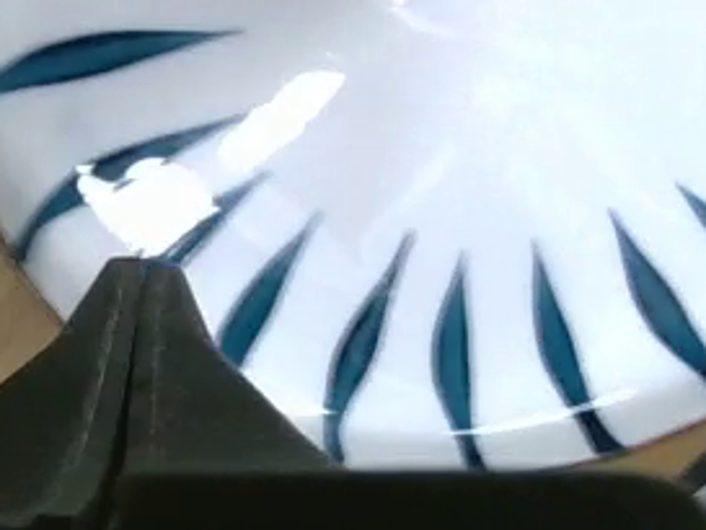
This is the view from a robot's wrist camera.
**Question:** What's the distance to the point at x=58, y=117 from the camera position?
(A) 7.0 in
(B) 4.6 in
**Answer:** A

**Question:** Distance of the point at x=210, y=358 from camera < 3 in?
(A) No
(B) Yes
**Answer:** A

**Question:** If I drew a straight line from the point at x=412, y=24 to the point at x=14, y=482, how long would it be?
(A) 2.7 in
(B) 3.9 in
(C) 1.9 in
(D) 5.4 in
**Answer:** D

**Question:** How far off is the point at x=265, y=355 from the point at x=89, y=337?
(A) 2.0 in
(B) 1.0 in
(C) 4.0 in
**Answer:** C

